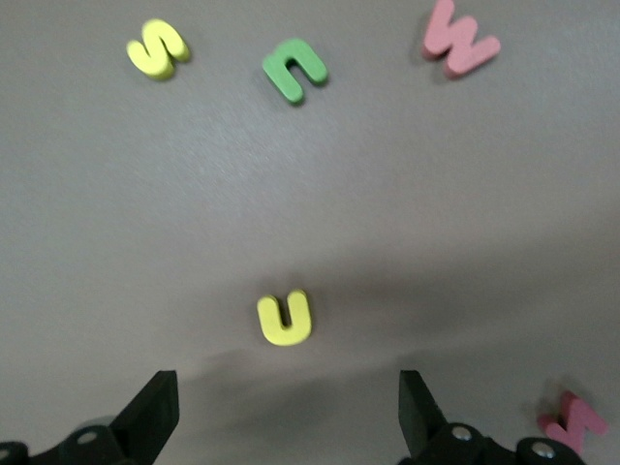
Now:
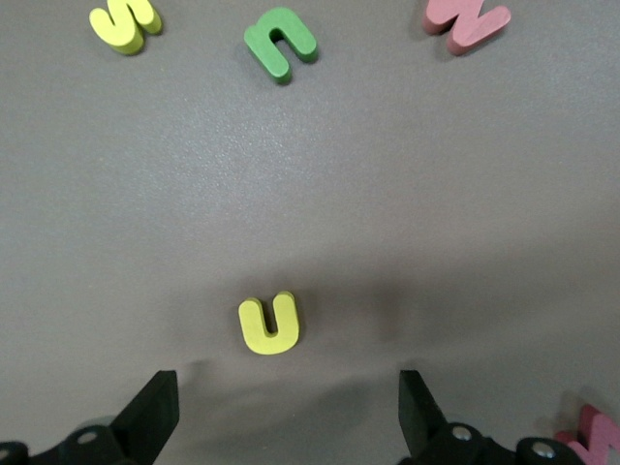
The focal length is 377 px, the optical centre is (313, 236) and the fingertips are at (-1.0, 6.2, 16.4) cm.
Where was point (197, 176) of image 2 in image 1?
[220, 188]
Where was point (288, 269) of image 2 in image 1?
[301, 270]
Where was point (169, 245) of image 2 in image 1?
[195, 249]
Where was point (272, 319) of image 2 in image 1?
[286, 314]
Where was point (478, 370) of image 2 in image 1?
[469, 361]
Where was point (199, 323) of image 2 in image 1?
[220, 317]
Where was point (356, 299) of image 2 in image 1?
[362, 297]
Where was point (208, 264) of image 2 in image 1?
[230, 266]
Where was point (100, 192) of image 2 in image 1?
[136, 202]
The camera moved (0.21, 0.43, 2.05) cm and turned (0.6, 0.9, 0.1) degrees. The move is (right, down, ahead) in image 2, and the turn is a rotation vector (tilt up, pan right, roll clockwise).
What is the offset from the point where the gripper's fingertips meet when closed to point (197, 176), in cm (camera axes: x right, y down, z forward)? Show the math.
Same point in image 1: (220, 188)
Lens distortion: small
Without the rotation = (220, 188) rotated by (-0.6, -0.9, -0.1) degrees = (214, 192)
Disparity in x = 214 - 197 = 17 px
Pixels from centre = 214 - 313 = -99 px
Depth = (focal length × move right - pixels from centre × move ahead) / disparity = (377 × 0.21 - (-99) × 2.05) / 17 = (79.17 - (-202.95)) / 17 = 282.12 / 17 = 16.6 cm
Right of the camera = (x - centre x) × depth / focal length = (197 - 313) × 16.6 / 377 = -5.1 cm
Down from the camera = (y - centre y) × depth / focal length = (176 - 236) × 16.6 / 377 = -2.6 cm
Offset = (right, down, depth) - fingertips = (-5.1, -2.6, 16.6) - (-1.0, 6.2, 16.4) = (-4.1, -8.8, 0.2) cm
Between the fingers? no
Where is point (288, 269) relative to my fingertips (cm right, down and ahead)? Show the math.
Same point in image 1: (301, 270)
Lens distortion: small
Without the rotation = (301, 270) rotated by (-0.6, -0.9, -0.1) degrees = (295, 274)
Disparity in x = 295 - 288 = 7 px, too small to triangulate
Estimated depth ≈ 16.1 cm
Right of the camera = (x - centre x) × depth / focal length = (288 - 313) × 16.1 / 377 = -1.1 cm
Down from the camera = (y - centre y) × depth / focal length = (269 - 236) × 16.1 / 377 = 1.4 cm
Offset = (right, down, depth) - fingertips = (-1.1, 1.4, 16.1) - (-1.0, 6.2, 16.4) = (-0.1, -4.8, -0.3) cm
Between the fingers? no
